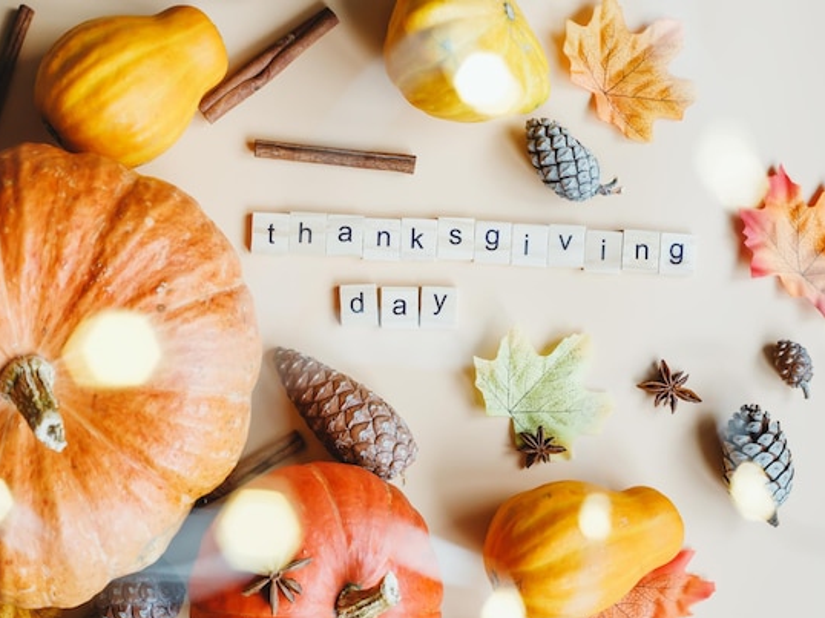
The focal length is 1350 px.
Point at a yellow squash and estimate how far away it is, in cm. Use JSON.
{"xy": [578, 546], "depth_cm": 64.6}
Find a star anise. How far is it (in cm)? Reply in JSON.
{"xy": [278, 585], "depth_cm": 60.0}
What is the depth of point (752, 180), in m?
0.718
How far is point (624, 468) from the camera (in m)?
0.707
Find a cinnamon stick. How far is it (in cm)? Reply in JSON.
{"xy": [335, 155], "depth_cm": 67.8}
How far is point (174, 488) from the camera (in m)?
0.595
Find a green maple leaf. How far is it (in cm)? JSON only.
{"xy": [542, 388], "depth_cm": 69.6}
